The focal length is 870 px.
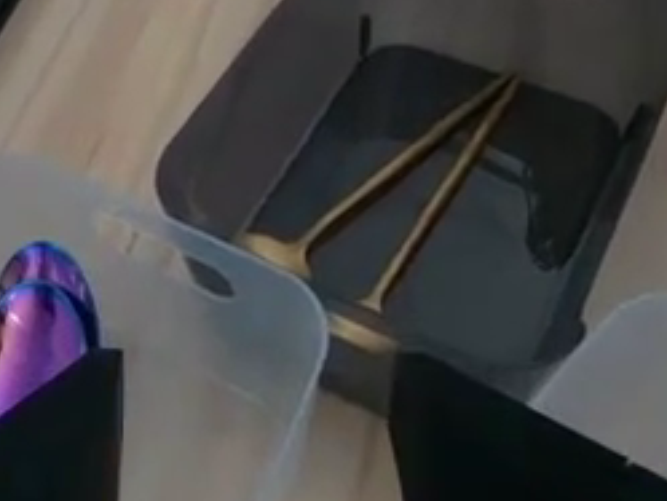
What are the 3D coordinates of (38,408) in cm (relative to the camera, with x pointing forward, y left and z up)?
(8.3, 2.9, -1.6)

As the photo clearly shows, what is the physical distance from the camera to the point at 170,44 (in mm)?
427

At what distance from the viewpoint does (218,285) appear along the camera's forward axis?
32.9 centimetres

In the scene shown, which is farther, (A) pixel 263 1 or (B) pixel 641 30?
(A) pixel 263 1

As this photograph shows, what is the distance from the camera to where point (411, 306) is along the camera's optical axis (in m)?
0.345

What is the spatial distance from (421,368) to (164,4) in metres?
0.381

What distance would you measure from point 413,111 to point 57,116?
0.165 m

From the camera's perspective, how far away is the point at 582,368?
247 millimetres

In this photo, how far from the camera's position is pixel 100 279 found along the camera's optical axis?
0.345 meters

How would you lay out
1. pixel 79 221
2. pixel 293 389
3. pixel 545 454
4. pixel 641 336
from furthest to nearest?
pixel 79 221, pixel 293 389, pixel 641 336, pixel 545 454

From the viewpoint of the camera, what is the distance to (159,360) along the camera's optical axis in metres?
0.327

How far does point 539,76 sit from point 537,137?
32 millimetres

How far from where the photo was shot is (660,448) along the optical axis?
12.65 inches

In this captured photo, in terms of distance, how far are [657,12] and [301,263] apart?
0.168 meters

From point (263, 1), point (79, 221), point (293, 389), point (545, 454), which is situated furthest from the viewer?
point (263, 1)

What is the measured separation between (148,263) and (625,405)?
187 mm

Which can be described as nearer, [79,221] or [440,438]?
[440,438]

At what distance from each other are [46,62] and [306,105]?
139 millimetres

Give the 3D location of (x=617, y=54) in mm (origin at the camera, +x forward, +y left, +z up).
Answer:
(382, -116, 81)

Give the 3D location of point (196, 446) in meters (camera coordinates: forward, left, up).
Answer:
(0.309, 0.050, -0.071)

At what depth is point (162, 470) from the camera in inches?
11.93

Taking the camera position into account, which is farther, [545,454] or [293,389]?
[293,389]

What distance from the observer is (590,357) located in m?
0.249
